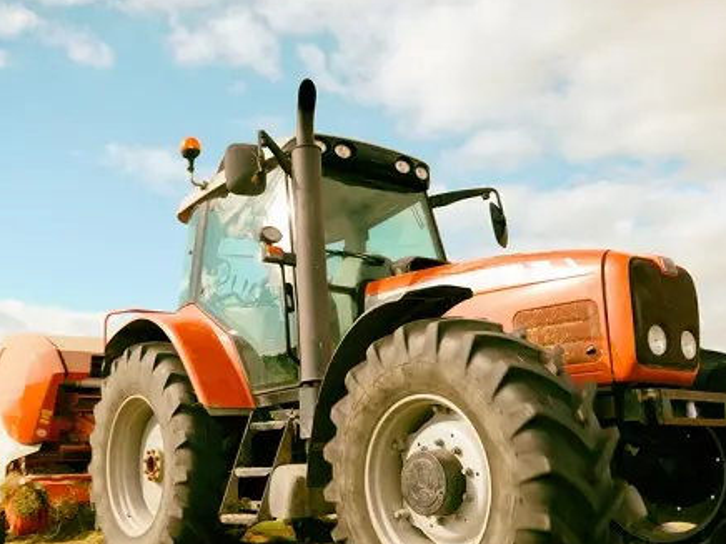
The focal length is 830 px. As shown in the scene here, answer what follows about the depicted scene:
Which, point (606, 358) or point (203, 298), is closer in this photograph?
point (606, 358)

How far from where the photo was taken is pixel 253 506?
4.65m

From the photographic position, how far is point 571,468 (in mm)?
2870

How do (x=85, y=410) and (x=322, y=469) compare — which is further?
(x=85, y=410)

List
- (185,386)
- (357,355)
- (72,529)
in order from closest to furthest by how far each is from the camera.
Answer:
(357,355), (185,386), (72,529)

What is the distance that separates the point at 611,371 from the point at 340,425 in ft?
4.04

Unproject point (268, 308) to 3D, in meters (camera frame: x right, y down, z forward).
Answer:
(-0.58, 0.23, 5.16)

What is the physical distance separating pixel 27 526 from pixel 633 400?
529 cm

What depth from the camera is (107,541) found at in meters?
5.46

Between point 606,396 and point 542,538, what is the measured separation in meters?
1.07

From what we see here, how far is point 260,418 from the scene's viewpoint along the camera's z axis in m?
5.14

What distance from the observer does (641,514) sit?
3.18 meters

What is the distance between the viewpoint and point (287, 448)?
447cm

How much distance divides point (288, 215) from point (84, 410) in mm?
3658

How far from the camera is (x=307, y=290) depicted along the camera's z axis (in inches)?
177

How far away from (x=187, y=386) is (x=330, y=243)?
1.24m

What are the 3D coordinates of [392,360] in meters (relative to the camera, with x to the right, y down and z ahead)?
(0.12, 0.38, 3.55)

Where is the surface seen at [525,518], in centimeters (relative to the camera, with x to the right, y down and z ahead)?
(56, 85, 287)

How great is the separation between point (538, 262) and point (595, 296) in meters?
0.39

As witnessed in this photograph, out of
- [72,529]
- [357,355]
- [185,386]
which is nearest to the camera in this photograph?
[357,355]

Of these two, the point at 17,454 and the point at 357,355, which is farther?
the point at 17,454

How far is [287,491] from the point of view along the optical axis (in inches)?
163

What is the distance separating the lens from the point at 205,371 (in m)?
5.08
